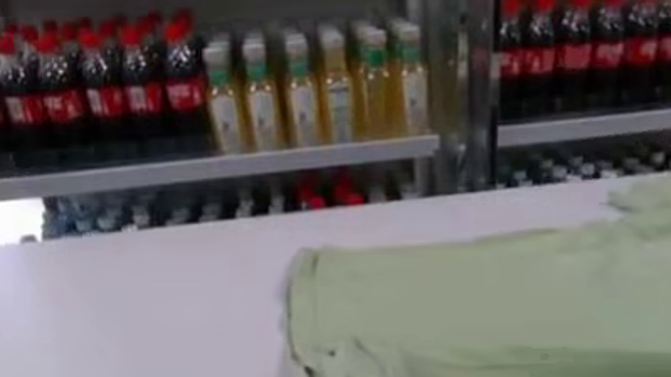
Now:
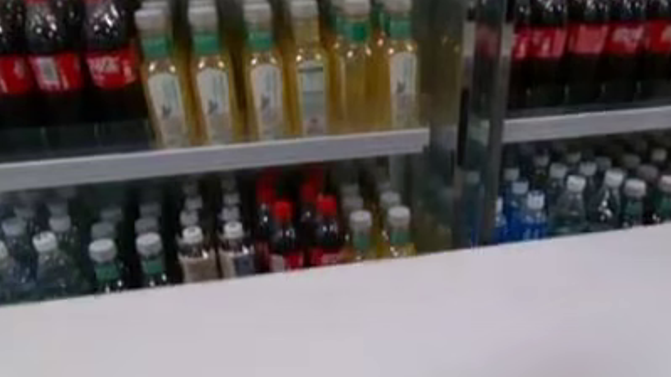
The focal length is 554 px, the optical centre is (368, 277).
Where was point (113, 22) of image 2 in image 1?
[186, 59]
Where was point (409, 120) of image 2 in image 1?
[421, 129]
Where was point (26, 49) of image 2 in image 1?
[122, 82]
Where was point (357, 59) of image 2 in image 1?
[376, 80]
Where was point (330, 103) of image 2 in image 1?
[355, 116]
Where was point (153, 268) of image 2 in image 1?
hidden
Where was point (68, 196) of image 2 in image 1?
[148, 199]
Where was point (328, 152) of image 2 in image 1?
[354, 156]
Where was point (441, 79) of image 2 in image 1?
[445, 93]
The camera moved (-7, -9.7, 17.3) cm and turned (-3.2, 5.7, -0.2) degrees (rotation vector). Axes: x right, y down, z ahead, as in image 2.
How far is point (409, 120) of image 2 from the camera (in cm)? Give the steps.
Match in image 1: (421, 129)
Lens distortion: small
Without the rotation = (421, 129) rotated by (3.2, -5.7, 0.2) degrees = (367, 96)
Shift in x = 367 - 409 = -42 px
Pixels from centre = 367 - 368 = -1 px
Depth = (focal length * move right - pixels from centre * move ahead) / shift = (554 * (-7) - (-1) * 17.3) / (-42) = (-3878 - (-17.3)) / (-42) = -3860.7 / (-42) = 91.9 cm
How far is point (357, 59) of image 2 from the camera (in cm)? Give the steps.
Match in image 1: (376, 80)
Lens distortion: small
Without the rotation = (376, 80) rotated by (3.2, -5.7, 0.2) degrees = (321, 44)
Shift in x = 321 - 357 = -36 px
Pixels from centre = 321 - 368 = -47 px
Depth = (focal length * move right - pixels from centre * move ahead) / shift = (554 * (-7) - (-47) * 17.3) / (-36) = (-3878 - (-813.1)) / (-36) = -3064.9 / (-36) = 85.1 cm
